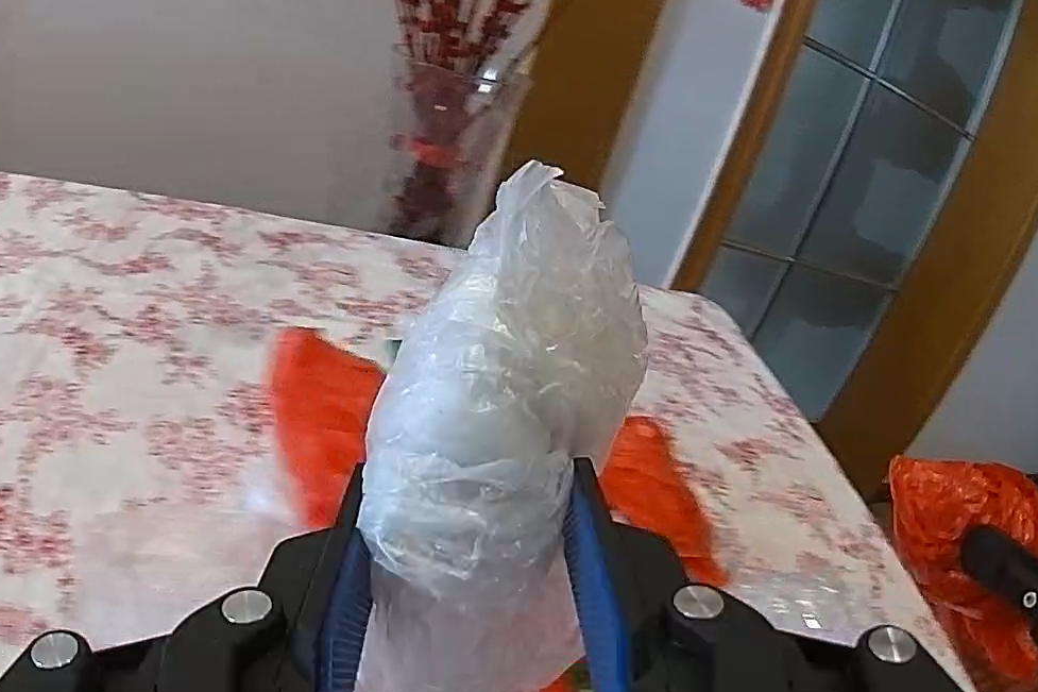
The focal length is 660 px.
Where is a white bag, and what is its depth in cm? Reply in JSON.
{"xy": [516, 376], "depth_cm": 11.2}
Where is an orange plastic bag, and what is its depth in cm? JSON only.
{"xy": [941, 501], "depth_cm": 17.6}
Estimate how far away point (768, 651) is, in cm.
6.4
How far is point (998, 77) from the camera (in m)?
1.271
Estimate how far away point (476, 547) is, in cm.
10.2
